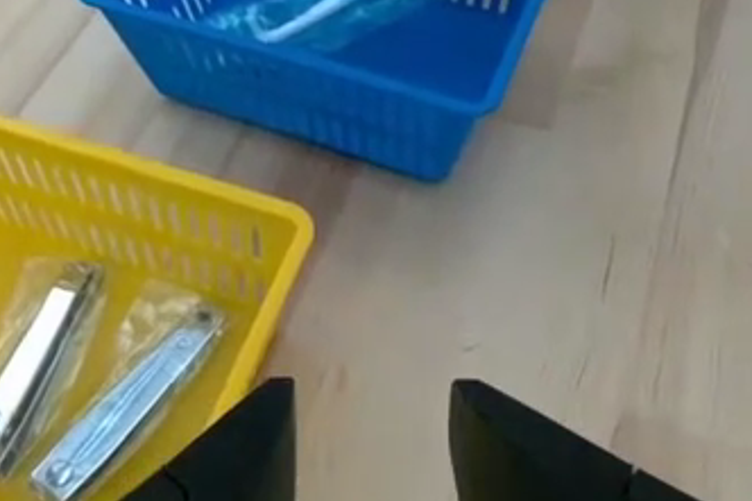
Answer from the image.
Going by the picture, should the blue tray at (254, 53) be shifted left or right to make it less off-centre?
right

Hit the blue tray at (254, 53) sideways toward the farthest side edge of the frame. Which way is that, left or right?
right

